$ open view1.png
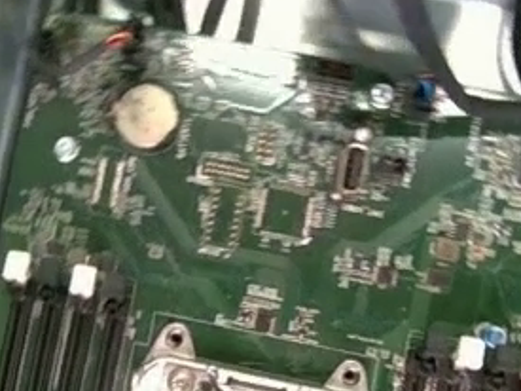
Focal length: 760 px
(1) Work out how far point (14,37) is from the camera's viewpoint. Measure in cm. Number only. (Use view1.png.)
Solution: 22.7
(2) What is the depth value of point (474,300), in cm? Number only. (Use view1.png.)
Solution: 23.9
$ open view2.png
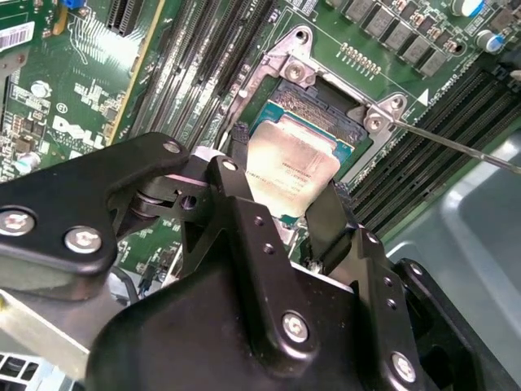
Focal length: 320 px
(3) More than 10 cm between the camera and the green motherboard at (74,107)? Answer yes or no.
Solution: Yes
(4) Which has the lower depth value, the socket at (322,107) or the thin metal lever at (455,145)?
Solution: thin metal lever
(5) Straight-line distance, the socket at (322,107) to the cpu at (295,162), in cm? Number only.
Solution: 3.2
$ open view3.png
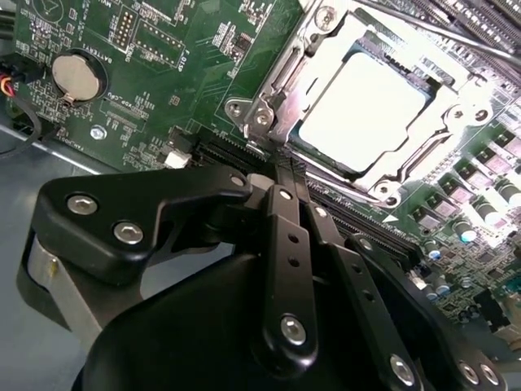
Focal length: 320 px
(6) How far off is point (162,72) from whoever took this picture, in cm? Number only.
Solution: 14.0
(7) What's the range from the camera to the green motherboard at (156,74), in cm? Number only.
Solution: 14.1
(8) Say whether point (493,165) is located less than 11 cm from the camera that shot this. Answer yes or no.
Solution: No
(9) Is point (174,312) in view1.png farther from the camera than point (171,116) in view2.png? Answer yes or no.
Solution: Yes
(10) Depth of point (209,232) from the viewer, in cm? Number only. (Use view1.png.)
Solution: 23.8
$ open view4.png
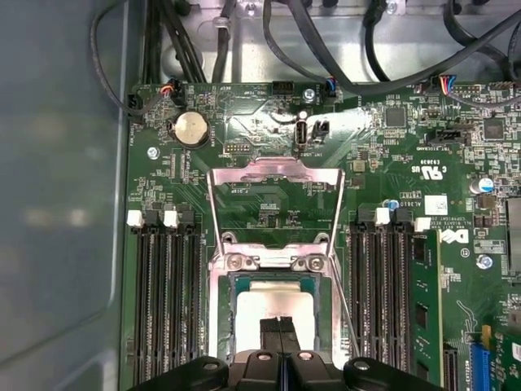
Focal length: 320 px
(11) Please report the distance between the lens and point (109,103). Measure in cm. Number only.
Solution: 18.1
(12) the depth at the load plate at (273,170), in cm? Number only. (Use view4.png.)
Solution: 14.1
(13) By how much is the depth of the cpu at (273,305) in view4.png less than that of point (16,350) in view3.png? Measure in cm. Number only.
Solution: 8.4
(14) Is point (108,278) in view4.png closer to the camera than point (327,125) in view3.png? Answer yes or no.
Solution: No
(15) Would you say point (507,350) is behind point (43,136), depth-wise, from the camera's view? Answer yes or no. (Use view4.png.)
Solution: Yes
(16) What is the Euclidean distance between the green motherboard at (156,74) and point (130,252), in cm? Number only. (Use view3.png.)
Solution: 10.0
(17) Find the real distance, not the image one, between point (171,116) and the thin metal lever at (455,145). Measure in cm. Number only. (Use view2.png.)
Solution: 12.4
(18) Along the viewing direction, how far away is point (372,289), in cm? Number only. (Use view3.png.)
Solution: 8.6
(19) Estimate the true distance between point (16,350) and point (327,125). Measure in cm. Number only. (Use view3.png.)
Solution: 30.4
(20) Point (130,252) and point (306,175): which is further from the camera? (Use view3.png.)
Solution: point (306,175)
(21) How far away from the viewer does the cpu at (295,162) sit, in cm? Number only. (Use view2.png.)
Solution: 14.4
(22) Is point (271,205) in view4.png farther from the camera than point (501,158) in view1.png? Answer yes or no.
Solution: No
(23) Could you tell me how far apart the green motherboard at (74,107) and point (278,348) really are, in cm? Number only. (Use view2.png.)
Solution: 15.5
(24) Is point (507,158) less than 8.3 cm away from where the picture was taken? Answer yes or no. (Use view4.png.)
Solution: No
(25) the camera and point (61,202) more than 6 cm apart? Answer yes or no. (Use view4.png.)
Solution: Yes
